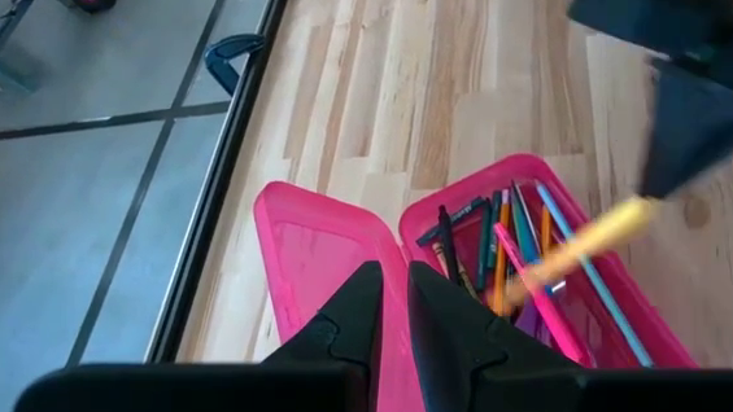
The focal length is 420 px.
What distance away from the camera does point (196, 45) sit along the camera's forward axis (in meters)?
2.538

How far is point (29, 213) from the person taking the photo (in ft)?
7.763

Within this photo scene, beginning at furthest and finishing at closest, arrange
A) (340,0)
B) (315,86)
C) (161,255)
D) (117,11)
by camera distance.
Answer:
(117,11)
(161,255)
(340,0)
(315,86)

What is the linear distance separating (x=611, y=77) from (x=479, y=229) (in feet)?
0.681

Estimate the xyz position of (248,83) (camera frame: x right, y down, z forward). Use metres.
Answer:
(-0.170, -0.176, 0.603)

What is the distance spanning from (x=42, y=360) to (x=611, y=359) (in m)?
2.258

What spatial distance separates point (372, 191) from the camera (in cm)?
45.9

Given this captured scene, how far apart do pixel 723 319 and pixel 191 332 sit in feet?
1.577

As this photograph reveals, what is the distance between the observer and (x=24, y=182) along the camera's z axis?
8.321ft

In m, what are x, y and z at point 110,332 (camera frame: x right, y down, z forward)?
(-1.075, 0.532, 1.728)

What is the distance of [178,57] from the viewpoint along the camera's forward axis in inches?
100.43

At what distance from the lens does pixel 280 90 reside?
590 millimetres

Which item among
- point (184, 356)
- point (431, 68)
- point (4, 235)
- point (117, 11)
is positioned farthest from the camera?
point (117, 11)

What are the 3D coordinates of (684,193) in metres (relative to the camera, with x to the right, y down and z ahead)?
(0.263, -0.010, 0.348)

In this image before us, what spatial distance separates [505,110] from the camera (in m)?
0.445

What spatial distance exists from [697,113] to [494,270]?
185 millimetres

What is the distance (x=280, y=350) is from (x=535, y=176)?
37.4cm

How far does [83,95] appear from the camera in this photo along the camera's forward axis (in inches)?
108.99

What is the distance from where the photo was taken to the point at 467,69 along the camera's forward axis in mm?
488

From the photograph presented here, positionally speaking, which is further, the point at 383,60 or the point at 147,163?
the point at 147,163

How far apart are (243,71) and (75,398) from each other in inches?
25.30

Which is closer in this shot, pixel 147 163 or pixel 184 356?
pixel 184 356

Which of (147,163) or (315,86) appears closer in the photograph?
(315,86)
